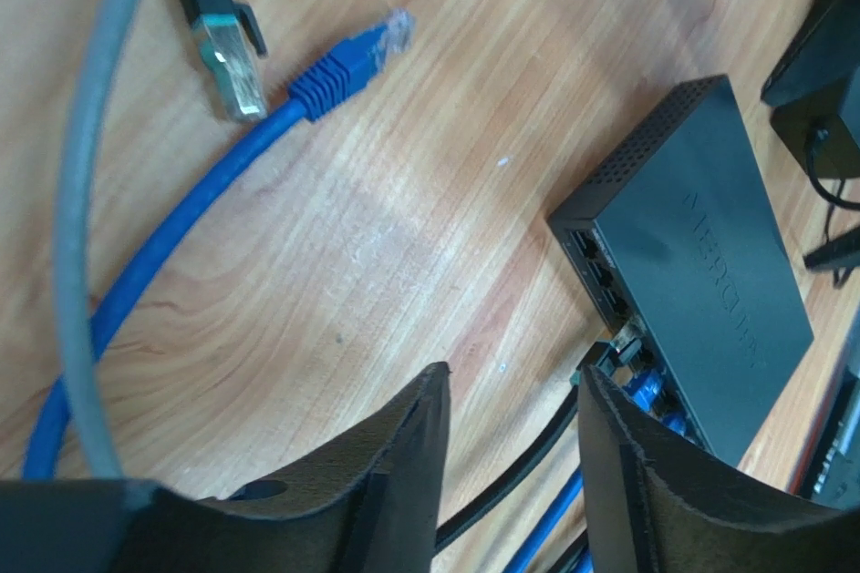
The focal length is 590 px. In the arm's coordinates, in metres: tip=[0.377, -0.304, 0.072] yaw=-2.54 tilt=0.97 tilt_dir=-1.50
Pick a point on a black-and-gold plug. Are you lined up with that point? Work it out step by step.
Black-and-gold plug: at (229, 71)
Going straight down, the gripper lands at: (410, 353)
Gap right in the image ≈ -0.057 m
Gap up in the image ≈ 0.076 m
Image right, in the arm's axes = (cos(yaw), sin(yaw)) = (cos(-2.54), sin(-2.54)) = (-0.824, -0.566)
Image up, in the arm's axes = (-sin(yaw), cos(yaw)) = (0.566, -0.824)
Move = gap right × image right + gap up × image up = -0.057 × (-0.824, -0.566) + 0.076 × (0.566, -0.824) = (0.090, -0.030) m
New position = tip + move = (0.377, -0.304) + (0.090, -0.030) = (0.467, -0.334) m
Length of the move = √(0.090² + (-0.030)²) = 0.095 m
Lined up (within 0.02 m)? 0.095 ≥ 0.02, so no
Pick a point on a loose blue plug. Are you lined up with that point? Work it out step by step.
Loose blue plug: at (336, 71)
Going straight down, the gripper lands at: (410, 353)
Gap right in the image ≈ -0.031 m
Gap up in the image ≈ 0.081 m
Image right, in the arm's axes = (cos(yaw), sin(yaw)) = (cos(-2.54), sin(-2.54)) = (-0.824, -0.566)
Image up, in the arm's axes = (-sin(yaw), cos(yaw)) = (0.566, -0.824)
Move = gap right × image right + gap up × image up = -0.031 × (-0.824, -0.566) + 0.081 × (0.566, -0.824) = (0.071, -0.049) m
New position = tip + move = (0.377, -0.304) + (0.071, -0.049) = (0.448, -0.353) m
Length of the move = √(0.071² + (-0.049)²) = 0.086 m
Lined up (within 0.02 m)? 0.086 ≥ 0.02, so no
